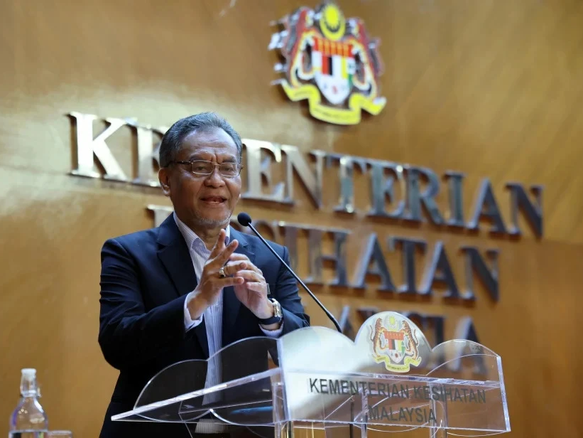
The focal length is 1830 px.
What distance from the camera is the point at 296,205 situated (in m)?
9.62

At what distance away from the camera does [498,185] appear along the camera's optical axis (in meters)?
11.2

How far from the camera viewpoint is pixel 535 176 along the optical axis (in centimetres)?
1149

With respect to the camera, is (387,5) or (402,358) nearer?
(402,358)

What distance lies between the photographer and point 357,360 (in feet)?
13.0

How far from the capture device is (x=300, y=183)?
31.8 ft

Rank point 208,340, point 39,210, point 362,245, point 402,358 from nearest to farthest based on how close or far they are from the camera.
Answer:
point 402,358 < point 208,340 < point 39,210 < point 362,245

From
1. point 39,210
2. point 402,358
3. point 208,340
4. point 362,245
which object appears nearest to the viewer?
point 402,358

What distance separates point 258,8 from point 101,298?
16.5 feet

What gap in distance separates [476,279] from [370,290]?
40.7 inches

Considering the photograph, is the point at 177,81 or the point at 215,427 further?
the point at 177,81

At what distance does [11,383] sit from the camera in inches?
303

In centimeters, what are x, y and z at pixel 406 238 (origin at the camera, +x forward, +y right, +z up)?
(1036, 65, -11)

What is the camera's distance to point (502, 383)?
174 inches

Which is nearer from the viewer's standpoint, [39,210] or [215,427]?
[215,427]

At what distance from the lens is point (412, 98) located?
10758 mm

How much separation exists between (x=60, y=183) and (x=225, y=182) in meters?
3.14

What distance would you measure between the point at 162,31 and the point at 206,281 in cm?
489

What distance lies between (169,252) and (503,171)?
6.42 metres

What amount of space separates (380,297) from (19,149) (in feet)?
9.09

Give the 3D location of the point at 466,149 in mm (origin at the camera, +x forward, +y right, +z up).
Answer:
(11049, 1060, 418)

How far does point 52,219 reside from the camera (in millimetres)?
8122

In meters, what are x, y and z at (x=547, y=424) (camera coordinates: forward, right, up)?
(10.91, 1.53, -1.23)
